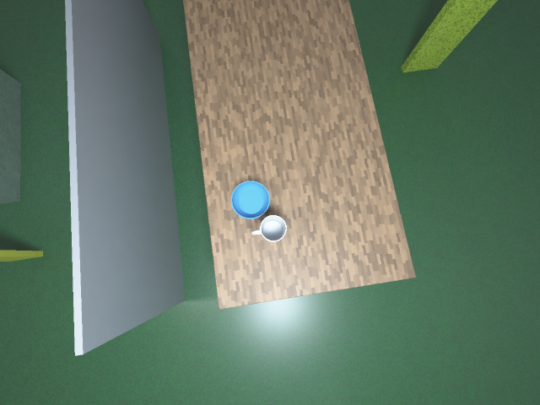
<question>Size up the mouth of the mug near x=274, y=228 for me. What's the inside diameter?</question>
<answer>approximately 84 millimetres</answer>
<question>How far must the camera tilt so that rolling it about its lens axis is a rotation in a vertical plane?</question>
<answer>approximately 79 deg</answer>
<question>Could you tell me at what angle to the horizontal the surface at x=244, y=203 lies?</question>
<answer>approximately 1 deg</answer>
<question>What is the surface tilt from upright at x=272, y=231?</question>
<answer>approximately 90 deg</answer>
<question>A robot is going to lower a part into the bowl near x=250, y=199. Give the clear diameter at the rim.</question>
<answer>approximately 135 millimetres</answer>
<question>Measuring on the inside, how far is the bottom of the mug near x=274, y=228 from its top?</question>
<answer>approximately 111 millimetres</answer>
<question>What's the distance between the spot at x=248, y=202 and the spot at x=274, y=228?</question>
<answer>approximately 138 millimetres</answer>
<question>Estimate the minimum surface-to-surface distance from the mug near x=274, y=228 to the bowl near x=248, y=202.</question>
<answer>approximately 25 millimetres</answer>
